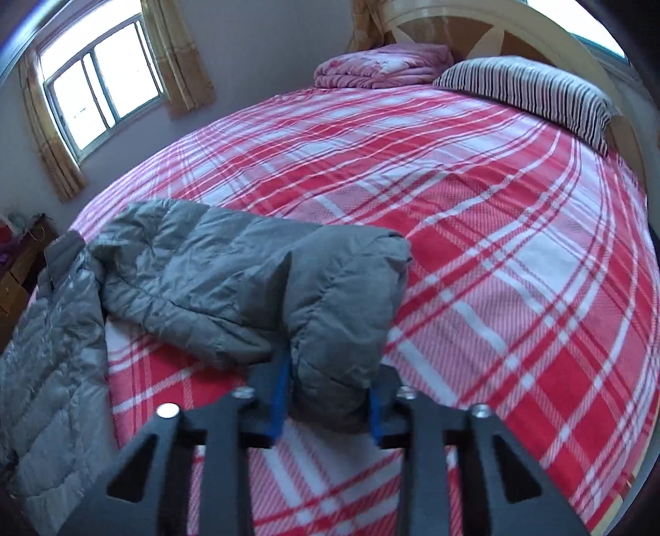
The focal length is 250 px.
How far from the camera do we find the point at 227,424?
6.3 cm

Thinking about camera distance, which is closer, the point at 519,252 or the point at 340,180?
the point at 519,252

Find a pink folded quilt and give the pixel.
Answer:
(384, 66)

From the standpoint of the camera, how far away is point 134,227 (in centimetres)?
24.5

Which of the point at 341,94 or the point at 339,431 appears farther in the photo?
the point at 341,94

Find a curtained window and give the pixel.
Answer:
[99, 91]

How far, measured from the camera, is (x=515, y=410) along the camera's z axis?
7.9cm

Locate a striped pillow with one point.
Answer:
[532,95]

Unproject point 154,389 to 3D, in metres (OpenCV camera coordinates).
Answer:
(-0.118, 0.076, 0.138)

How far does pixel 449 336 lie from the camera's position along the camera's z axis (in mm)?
114

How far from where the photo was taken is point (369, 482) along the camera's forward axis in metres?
0.083

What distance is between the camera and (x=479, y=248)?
14.3cm

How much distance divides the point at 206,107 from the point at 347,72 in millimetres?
1337

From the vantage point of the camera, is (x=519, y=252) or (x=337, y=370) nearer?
(x=337, y=370)

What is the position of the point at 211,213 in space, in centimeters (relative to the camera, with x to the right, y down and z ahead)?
(-11.3, -7.1, 23.6)

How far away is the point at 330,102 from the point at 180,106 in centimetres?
155.6

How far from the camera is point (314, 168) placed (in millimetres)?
285

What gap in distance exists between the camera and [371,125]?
0.367m

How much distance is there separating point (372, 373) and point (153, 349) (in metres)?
0.169

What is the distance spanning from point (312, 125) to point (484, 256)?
0.432m
